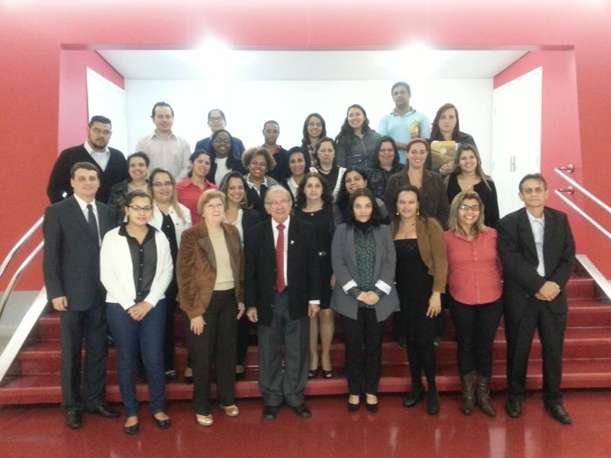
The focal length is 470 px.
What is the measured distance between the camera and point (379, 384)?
11.5 ft

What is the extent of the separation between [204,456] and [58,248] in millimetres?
1576

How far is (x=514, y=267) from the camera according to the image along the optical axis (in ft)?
9.93

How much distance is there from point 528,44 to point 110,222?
164 inches

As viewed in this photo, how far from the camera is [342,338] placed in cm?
395

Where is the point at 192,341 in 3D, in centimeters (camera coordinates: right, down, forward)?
(-74, 74, 307)

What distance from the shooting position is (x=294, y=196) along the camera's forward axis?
3.81m

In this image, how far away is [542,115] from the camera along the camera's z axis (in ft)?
18.1

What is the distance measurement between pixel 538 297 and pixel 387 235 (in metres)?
1.04

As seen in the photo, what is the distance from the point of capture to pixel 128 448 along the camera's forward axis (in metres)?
2.87

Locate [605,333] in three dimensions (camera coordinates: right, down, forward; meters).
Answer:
(2.53, 0.88, 3.97)

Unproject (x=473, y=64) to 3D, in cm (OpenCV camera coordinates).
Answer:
(240, -235, 672)

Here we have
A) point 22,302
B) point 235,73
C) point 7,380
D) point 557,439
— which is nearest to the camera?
point 557,439

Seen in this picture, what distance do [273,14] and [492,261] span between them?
122 inches

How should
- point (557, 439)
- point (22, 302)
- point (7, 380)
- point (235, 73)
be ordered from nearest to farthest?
point (557, 439) → point (7, 380) → point (22, 302) → point (235, 73)

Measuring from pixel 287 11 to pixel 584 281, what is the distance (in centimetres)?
381

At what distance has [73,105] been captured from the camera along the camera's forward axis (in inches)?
194

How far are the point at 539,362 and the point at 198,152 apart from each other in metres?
3.25

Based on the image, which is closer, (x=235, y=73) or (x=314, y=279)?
(x=314, y=279)

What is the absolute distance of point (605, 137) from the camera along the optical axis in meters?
4.60

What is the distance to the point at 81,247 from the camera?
3028 millimetres

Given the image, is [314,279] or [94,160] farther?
[94,160]
